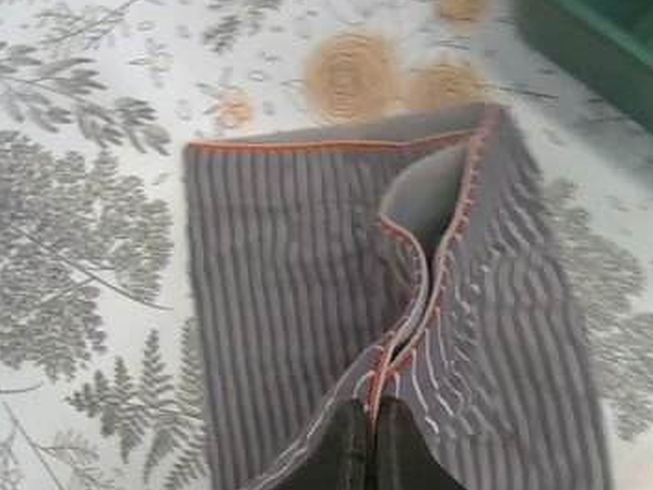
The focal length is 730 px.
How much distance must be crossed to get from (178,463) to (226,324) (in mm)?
66

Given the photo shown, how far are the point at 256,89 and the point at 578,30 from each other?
0.475 ft

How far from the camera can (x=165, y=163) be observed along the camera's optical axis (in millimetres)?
331

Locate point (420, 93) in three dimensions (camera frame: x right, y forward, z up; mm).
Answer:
(39, 308, 62)

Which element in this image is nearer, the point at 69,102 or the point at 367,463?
the point at 367,463

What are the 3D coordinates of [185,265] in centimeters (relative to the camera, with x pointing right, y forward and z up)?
(-6.1, 32.6, -1.0)

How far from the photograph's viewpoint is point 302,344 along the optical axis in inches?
12.22

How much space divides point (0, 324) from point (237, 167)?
0.440 feet

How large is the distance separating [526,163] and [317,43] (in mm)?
102

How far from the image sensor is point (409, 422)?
125 mm

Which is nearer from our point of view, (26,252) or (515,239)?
(515,239)

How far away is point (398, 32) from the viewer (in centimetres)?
31.2

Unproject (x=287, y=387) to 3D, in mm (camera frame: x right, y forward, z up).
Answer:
(-17, 311, -61)

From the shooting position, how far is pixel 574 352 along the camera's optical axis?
281 millimetres

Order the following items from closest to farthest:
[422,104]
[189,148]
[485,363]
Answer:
[485,363]
[422,104]
[189,148]

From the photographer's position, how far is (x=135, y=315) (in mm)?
330

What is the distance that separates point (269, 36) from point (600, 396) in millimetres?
205

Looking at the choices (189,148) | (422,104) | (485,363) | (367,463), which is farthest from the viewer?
(189,148)

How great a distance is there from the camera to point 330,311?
307mm

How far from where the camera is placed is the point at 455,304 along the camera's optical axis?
0.263 meters

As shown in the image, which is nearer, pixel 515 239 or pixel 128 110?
pixel 515 239

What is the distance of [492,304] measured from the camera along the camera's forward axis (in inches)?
11.21

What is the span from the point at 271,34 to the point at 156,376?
15.7 centimetres
